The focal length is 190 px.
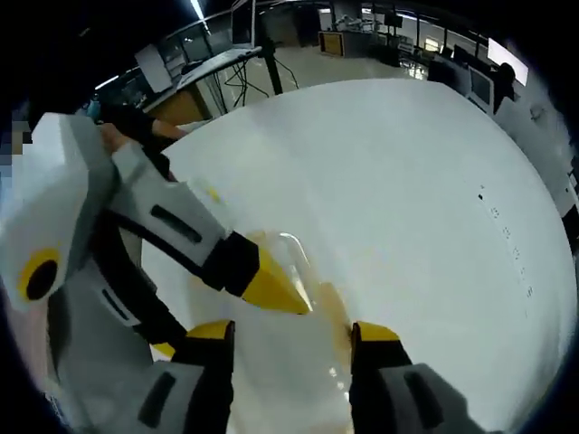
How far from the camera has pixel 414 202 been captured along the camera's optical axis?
0.218m

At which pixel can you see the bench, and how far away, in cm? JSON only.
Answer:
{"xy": [407, 181], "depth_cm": 23.6}

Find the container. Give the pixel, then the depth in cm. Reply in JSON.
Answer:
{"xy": [302, 363], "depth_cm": 16.0}

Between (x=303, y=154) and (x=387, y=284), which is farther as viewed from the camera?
(x=303, y=154)

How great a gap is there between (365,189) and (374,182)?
22 millimetres

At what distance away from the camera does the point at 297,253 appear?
216 mm

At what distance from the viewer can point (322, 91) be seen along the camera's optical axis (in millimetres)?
408

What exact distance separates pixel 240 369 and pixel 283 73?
11.240 feet

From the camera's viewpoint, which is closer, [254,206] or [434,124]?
[254,206]

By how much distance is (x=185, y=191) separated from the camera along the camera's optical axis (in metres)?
0.066

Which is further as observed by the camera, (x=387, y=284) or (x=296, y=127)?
(x=296, y=127)

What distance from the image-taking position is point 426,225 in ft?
0.660

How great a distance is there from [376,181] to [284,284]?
22.0cm

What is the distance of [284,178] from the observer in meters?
0.271

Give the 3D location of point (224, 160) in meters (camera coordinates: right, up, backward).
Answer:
(-0.121, 0.131, -0.321)

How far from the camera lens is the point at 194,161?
34.3 cm

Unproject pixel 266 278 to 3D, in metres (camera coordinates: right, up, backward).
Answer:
(-0.011, -0.022, -0.086)

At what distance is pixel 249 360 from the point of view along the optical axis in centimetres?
16.9

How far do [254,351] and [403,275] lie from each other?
0.183 metres
